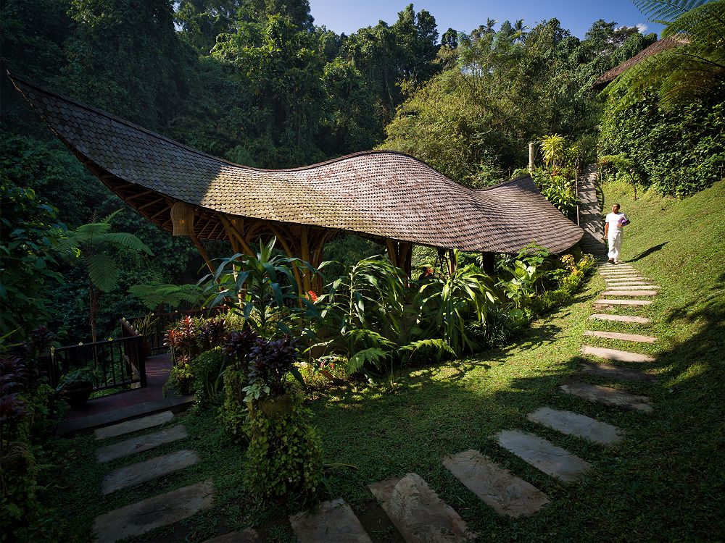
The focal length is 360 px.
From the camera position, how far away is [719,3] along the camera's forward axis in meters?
5.20

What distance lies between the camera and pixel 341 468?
2932 millimetres

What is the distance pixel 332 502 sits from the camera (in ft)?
8.33

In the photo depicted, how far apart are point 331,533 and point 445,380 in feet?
9.19

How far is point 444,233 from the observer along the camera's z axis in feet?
22.2

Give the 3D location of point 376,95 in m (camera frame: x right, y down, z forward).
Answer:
(1.13, -14.01, 28.98)

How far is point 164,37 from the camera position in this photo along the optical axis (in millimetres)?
18156

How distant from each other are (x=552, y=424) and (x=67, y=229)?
5780 mm

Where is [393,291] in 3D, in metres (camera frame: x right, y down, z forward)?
(0.46, 0.30, 5.48)

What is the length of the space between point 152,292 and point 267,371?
8.74m

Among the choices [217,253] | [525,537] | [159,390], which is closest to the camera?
[525,537]

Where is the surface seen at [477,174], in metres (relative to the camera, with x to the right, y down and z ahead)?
(6.05, -5.10, 19.16)

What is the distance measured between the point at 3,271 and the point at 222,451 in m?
2.78

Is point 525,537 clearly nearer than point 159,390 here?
Yes

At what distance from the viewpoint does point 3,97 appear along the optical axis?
13609 mm

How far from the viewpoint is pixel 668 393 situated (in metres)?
3.31

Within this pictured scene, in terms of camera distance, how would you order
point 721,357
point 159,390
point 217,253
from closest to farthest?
point 721,357, point 159,390, point 217,253

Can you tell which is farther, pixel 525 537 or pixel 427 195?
pixel 427 195

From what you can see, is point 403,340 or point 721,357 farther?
point 403,340

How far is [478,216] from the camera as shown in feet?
24.9

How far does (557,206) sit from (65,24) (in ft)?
72.1

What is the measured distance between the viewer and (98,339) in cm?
1253

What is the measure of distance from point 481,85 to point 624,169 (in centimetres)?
957
